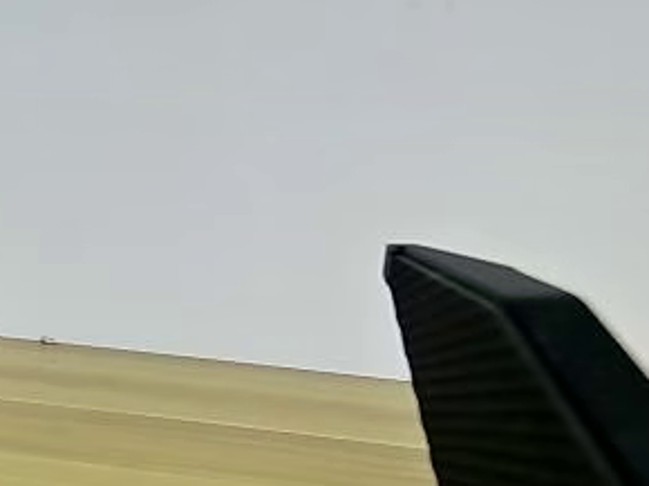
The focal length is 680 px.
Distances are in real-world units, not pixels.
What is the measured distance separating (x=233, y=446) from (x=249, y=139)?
0.32 metres

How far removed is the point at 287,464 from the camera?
45.5cm

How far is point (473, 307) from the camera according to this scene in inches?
3.18

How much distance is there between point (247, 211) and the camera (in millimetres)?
688

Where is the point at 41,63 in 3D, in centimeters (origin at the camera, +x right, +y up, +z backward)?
(-29.2, 18.7, -65.9)

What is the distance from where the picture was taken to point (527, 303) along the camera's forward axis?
0.08 meters

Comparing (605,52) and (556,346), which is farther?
(605,52)

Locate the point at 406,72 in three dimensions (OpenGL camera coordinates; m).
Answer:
(0.078, 0.167, -0.687)

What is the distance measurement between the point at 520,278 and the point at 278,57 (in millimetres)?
625

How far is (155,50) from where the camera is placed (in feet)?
2.19

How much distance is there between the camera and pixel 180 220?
2.241 ft

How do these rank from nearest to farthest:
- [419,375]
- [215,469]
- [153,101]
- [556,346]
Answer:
[556,346]
[419,375]
[215,469]
[153,101]

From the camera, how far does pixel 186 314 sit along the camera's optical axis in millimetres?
700

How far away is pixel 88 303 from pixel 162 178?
0.508ft

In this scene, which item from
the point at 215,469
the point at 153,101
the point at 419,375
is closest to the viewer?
the point at 419,375

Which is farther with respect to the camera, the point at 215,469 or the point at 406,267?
the point at 215,469

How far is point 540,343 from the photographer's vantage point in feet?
0.24

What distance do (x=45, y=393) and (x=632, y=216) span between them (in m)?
0.58

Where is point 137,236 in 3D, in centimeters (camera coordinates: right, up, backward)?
(-19.1, 0.6, -68.2)

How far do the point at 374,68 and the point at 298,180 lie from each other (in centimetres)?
13.2

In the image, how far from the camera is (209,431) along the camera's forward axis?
1.623 ft

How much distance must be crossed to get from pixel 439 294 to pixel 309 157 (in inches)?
23.78

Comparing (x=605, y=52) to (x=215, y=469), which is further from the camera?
(x=605, y=52)
